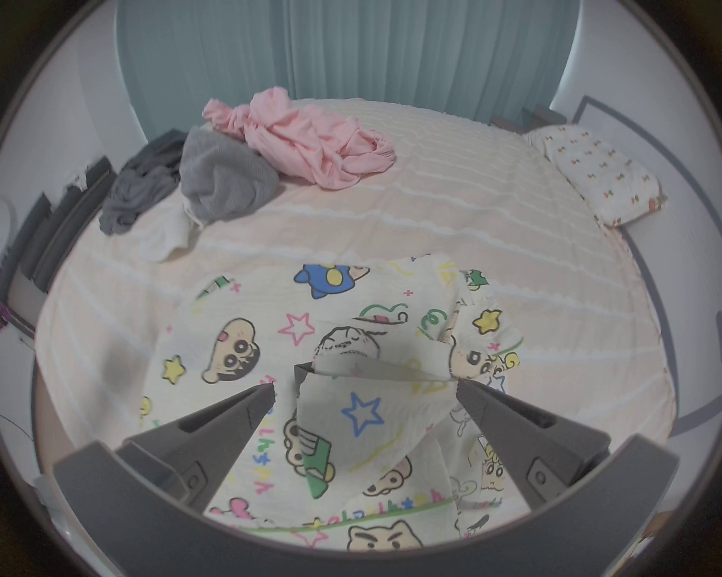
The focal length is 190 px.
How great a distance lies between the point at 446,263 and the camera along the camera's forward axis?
0.557 feet

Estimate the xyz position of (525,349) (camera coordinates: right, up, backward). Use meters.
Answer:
(0.176, -0.065, -0.164)

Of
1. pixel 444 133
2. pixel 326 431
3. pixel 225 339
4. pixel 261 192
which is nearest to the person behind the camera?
pixel 326 431

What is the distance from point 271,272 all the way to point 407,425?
135mm

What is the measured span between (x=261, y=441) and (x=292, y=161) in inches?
12.37

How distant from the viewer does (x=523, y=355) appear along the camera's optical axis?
0.528 feet

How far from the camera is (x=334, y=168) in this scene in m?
0.262

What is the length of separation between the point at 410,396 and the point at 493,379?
104mm

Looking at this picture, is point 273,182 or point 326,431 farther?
point 273,182

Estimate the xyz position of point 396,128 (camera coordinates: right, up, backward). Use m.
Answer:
(0.105, 0.464, -0.461)

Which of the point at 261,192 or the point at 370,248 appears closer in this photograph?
the point at 370,248

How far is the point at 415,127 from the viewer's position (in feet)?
1.585

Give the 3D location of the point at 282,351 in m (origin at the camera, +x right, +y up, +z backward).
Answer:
(-0.055, -0.044, -0.127)

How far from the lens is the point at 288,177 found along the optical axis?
0.297 m

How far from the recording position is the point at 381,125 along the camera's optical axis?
0.470 metres

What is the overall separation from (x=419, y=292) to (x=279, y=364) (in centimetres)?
11.9

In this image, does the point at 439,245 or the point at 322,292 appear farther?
the point at 439,245

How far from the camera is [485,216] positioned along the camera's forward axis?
263mm

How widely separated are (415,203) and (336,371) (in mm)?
253

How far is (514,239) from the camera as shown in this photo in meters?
0.244

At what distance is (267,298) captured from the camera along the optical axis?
0.441 ft

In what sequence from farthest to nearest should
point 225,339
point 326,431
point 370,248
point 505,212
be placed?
point 505,212 > point 370,248 > point 225,339 > point 326,431

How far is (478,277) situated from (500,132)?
102.2 centimetres
